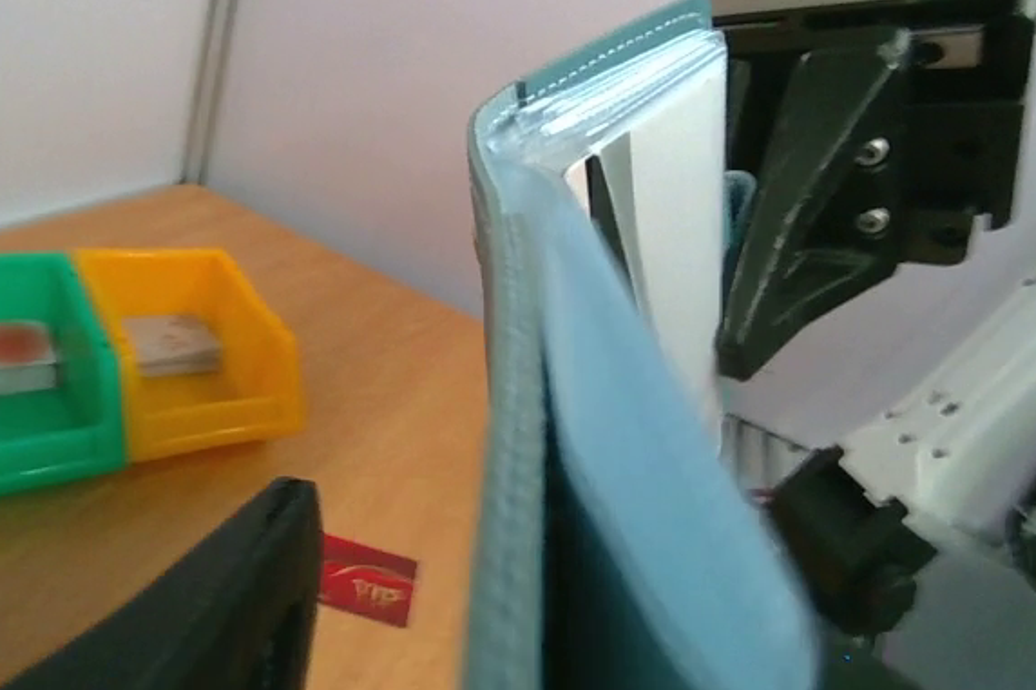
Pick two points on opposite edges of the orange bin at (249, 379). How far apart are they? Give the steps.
Physical size ≈ 12.2 cm
Opposite edges: (117, 354), (283, 324)
Size in the image = √((283 − 117)² + (354 − 324)²) = 169 px
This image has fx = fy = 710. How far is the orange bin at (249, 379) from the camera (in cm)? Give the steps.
Depth = focal length × physical size / size in the image = 710 × 12.2 / 169 = 51.3 cm
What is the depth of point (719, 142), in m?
0.129
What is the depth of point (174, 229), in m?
0.781
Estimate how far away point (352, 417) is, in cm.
58.5
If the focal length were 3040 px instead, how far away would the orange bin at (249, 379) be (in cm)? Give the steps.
Depth = focal length × physical size / size in the image = 3040 × 12.2 / 169 = 219.5 cm
